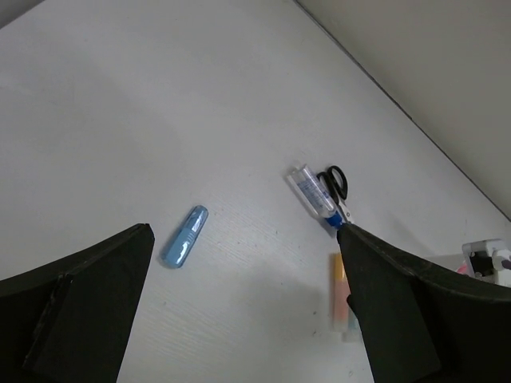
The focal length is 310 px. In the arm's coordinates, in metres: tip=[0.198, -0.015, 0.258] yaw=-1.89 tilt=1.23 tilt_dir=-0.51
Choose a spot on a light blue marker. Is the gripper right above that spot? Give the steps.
Light blue marker: pixel (181, 245)
Where the gripper would land: (153, 267)
Error right in the image ≈ 0.029 m
Error up in the image ≈ 0.025 m
Image right, in the arm's axes = (cos(yaw), sin(yaw)) = (cos(-1.89), sin(-1.89)) = (-0.314, -0.949)
Image up, in the arm's axes = (-sin(yaw), cos(yaw)) = (0.949, -0.314)
Move = error right * image right + error up * image up = 0.029 * (-0.314, -0.949) + 0.025 * (0.949, -0.314) = (0.015, -0.035) m
Goal = tip + move = (0.198, -0.015) + (0.015, -0.035) = (0.213, -0.050) m
Length of the move = sqrt(0.015^2 + (-0.035)^2) = 0.038 m
Lined up (within 0.02 m)? 0.038 >= 0.02, so no
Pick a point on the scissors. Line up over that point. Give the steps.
Scissors: pixel (329, 177)
Where the gripper would land: (153, 267)
Error right in the image ≈ 0.271 m
Error up in the image ≈ 0.153 m
Image right, in the arm's axes = (cos(yaw), sin(yaw)) = (cos(-1.89), sin(-1.89)) = (-0.314, -0.949)
Image up, in the arm's axes = (-sin(yaw), cos(yaw)) = (0.949, -0.314)
Move = error right * image right + error up * image up = 0.271 * (-0.314, -0.949) + 0.153 * (0.949, -0.314) = (0.060, -0.305) m
Goal = tip + move = (0.198, -0.015) + (0.060, -0.305) = (0.258, -0.320) m
Length of the move = sqrt(0.060^2 + (-0.305)^2) = 0.311 m
Lined up to begin with (within 0.02 m)? 0.311 >= 0.02, so no
